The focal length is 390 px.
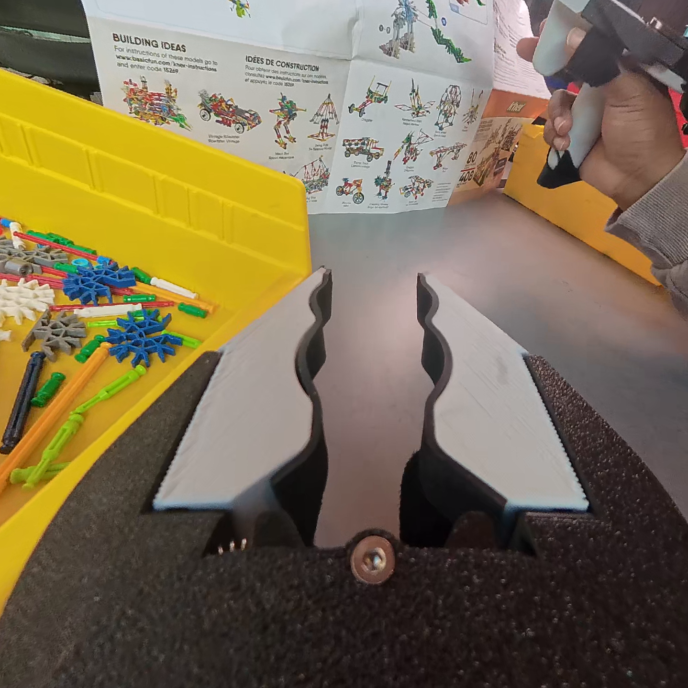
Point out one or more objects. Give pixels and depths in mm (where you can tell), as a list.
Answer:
- grey table (544, 349)
- yellow bin (120, 179): 245 mm

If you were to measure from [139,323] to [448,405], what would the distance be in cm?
21.0

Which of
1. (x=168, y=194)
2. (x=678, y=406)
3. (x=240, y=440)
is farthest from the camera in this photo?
(x=678, y=406)

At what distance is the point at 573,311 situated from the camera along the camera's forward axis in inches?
14.20

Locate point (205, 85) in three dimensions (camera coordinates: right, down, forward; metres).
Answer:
(-0.093, -0.179, 0.262)

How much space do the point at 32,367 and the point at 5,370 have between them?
16 millimetres

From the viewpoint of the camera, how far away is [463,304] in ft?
0.364

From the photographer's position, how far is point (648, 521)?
0.059 meters

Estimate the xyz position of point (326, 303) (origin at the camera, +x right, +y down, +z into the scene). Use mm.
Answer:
(-5, -13, 119)

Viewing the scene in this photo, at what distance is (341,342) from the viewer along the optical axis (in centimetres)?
27.3

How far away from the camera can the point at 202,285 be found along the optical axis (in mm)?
268

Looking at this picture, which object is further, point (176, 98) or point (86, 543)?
point (176, 98)

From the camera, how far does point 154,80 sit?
24.6 cm

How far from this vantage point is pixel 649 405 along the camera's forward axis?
282 mm

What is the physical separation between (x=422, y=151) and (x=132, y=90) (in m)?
0.278

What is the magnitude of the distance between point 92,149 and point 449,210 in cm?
38.9

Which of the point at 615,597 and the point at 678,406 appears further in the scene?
the point at 678,406

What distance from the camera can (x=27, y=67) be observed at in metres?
1.400
